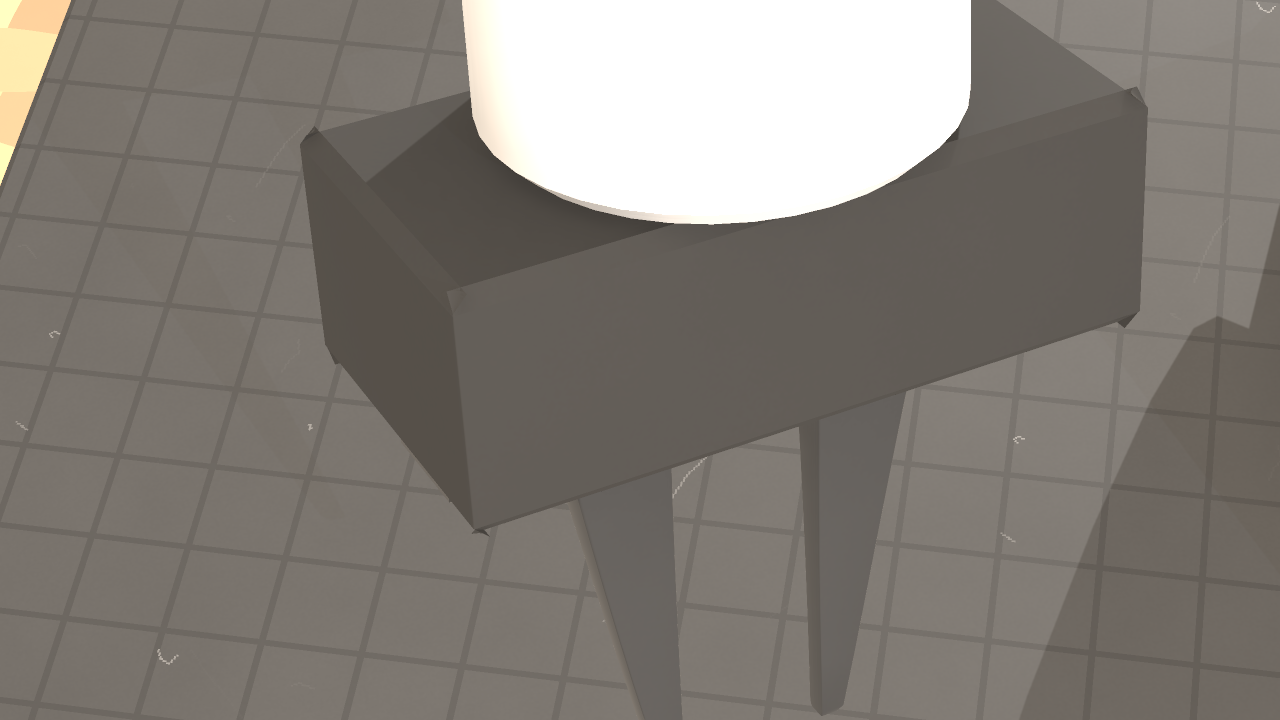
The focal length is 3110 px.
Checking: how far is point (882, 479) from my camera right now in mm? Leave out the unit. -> 464
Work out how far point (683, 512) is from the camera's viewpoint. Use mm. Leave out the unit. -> 611
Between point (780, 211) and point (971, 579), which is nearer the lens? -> point (780, 211)
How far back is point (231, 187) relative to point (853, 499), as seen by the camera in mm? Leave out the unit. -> 205
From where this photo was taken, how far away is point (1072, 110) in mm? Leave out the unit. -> 418
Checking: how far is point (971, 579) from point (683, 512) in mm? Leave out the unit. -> 58
